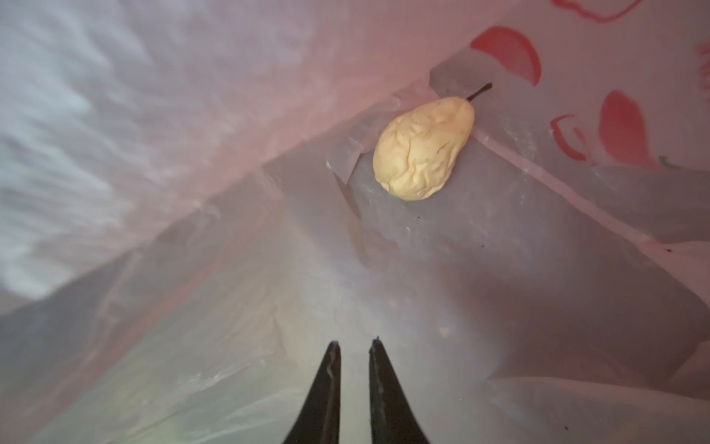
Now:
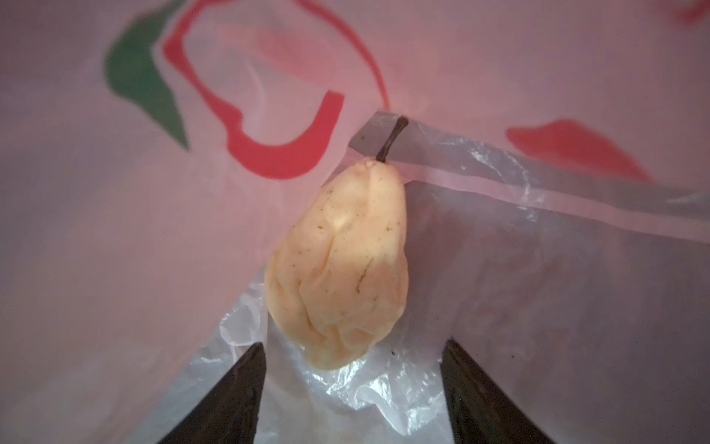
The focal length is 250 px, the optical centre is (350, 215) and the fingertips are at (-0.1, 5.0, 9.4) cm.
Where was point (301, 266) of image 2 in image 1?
[415, 129]
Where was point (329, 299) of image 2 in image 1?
[424, 148]
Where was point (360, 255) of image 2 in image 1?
[445, 136]
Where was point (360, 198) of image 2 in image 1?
[452, 113]
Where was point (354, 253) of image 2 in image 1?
[442, 134]
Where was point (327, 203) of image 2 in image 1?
[435, 108]
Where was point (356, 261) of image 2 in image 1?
[442, 138]
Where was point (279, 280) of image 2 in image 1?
[400, 130]
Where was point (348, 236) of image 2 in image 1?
[441, 126]
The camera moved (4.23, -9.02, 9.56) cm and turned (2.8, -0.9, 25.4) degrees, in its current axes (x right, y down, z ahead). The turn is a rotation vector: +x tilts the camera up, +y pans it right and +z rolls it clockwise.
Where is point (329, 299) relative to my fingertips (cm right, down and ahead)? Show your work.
In image 1: (424, 148)
Lens distortion: small
With the camera's turn undone = (424, 148) rotated by (-2.8, 0.9, -25.4) degrees = (394, 135)
Parallax in y = 135 − 299 = -164 px
Pixels from centre = 135 − 215 = -80 px
Depth = (focal length × move down − pixels from centre × move ahead) / parallax = (250 × (-9.02) − (-80) × 9.56) / (-164) = (-2255 − (-764.8)) / (-164) = -1490.2 / (-164) = 9.1 cm
Right of the camera ≈ -0.8 cm
Down from the camera ≈ 2.9 cm
From the fingertips = (right, down, depth) − fingertips = (-0.8, 2.9, 9.1) − (-0.1, 5.0, 9.4) = (-0.7, -2.1, -0.3) cm
Is that point where the fingertips would close? no
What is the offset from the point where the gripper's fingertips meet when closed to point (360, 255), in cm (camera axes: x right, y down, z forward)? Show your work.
In image 1: (445, 136)
Lens distortion: small
With the camera's turn undone = (445, 136) rotated by (-2.8, 0.9, -25.4) degrees = (408, 115)
Parallax in y = 115 − 255 = -140 px
Pixels from centre = 115 − 215 = -100 px
Depth = (focal length × move down − pixels from centre × move ahead) / parallax = (250 × (-9.02) − (-100) × 9.56) / (-140) = (-2255 − (-956)) / (-140) = -1299 / (-140) = 9.3 cm
Right of the camera = (x − centre x) × depth / focal length = (360 − 350) × 9.3 / 250 = 0.4 cm
Down from the camera = (y − centre y) × depth / focal length = (255 − 215) × 9.3 / 250 = 1.5 cm
From the fingertips = (right, down, depth) − fingertips = (0.4, 1.5, 9.3) − (-0.1, 5.0, 9.4) = (0.5, -3.5, -0.1) cm
Is that point where the fingertips would close? no
